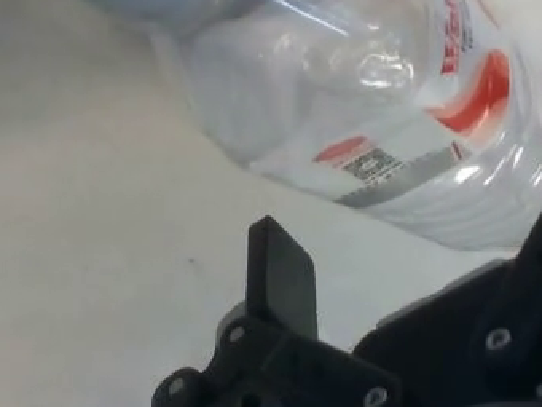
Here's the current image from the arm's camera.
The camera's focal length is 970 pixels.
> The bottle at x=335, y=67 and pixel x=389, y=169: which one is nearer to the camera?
The bottle at x=335, y=67 sits closer.
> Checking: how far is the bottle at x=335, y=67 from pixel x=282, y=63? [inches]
About 0.5 inches apart.
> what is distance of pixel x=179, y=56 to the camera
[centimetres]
Somewhere near 21.1 centimetres.
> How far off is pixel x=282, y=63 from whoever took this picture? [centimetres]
I'd say 20.9 centimetres.
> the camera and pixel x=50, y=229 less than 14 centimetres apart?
nope
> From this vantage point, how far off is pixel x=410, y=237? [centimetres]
Roughly 51.2 centimetres from the viewpoint.
